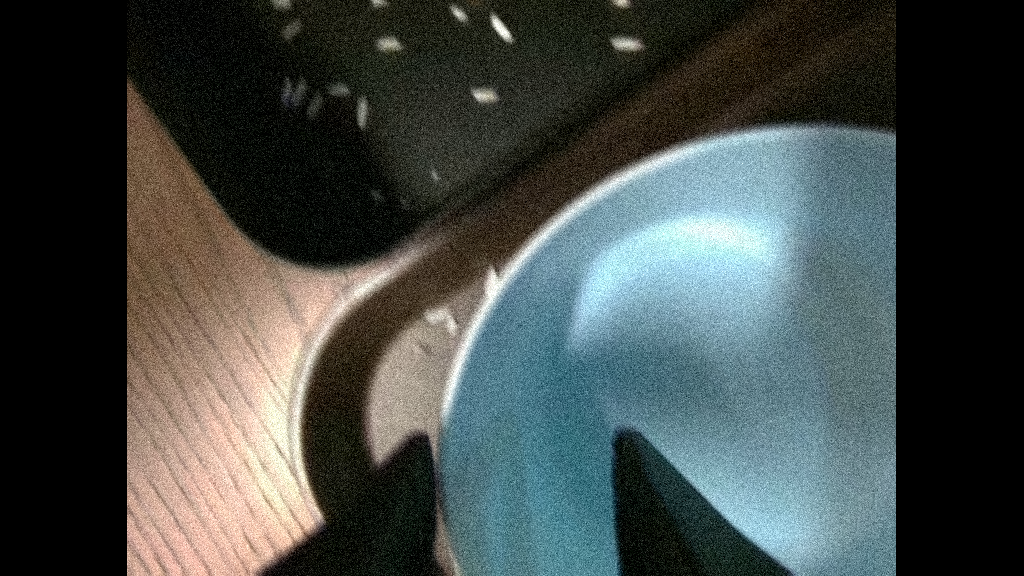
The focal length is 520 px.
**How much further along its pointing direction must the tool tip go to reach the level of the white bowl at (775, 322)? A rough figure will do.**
The white bowl at (775, 322) lies ahead of the gripper tips, along the gripper axis, by 37 mm.

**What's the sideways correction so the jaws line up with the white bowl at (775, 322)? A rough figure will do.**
I need to move sideways to line up with the white bowl at (775, 322), and the move is 62 mm right.

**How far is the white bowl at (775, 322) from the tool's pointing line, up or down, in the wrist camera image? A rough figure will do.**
According to the wrist camera, the white bowl at (775, 322) sits relative to the claw's center line at 12 mm up.

